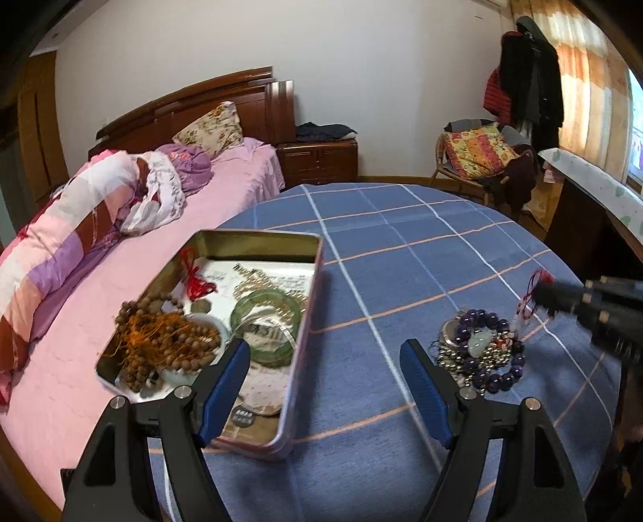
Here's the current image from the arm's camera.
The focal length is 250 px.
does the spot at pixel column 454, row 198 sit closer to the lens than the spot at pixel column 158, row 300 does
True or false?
False
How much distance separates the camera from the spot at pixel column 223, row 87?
Maybe 1285mm.
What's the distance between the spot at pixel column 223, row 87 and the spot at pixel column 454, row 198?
They're about 1796mm apart.
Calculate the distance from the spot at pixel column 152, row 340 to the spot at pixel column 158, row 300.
~47mm
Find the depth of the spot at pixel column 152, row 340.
Close to 146mm.
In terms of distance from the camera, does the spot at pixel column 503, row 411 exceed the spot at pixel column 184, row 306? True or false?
False
